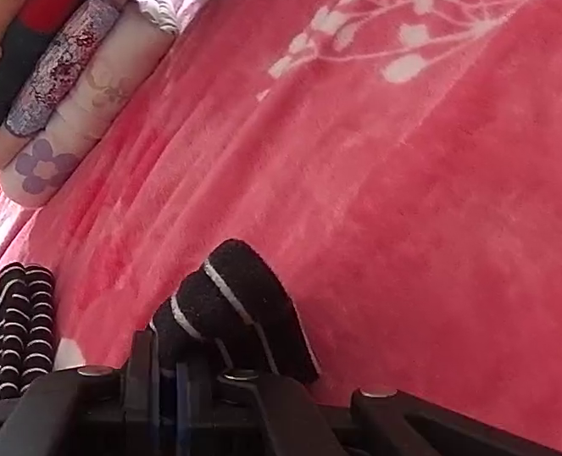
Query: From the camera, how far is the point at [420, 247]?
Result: about 17.5 centimeters
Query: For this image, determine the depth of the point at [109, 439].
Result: about 9.0 centimeters
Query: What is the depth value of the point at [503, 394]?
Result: about 13.3 centimeters
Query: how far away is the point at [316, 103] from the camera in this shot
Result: about 24.8 centimeters
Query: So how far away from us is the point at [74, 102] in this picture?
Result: about 46.5 centimeters
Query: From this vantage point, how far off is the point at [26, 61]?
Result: about 44.7 centimeters
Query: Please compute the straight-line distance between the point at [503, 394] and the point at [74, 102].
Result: about 41.5 centimeters
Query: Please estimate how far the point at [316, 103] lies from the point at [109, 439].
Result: about 18.2 centimeters
